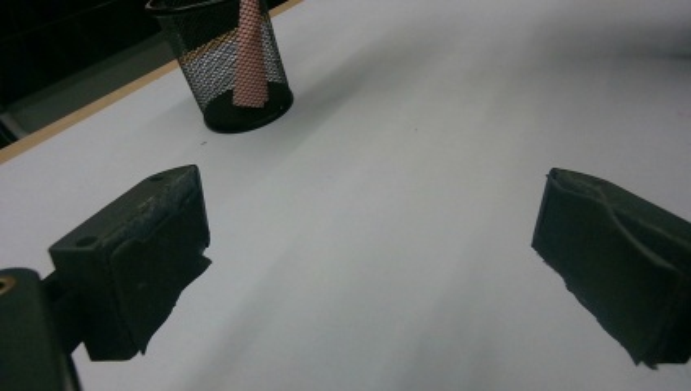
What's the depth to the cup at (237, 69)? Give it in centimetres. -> 27.0 centimetres
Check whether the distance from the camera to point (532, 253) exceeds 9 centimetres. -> yes
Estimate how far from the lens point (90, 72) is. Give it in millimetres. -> 1479 millimetres
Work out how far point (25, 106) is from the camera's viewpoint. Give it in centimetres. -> 133.8 centimetres
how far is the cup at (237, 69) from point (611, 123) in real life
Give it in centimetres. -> 26.5 centimetres
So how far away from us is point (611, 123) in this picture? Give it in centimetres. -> 23.0 centimetres
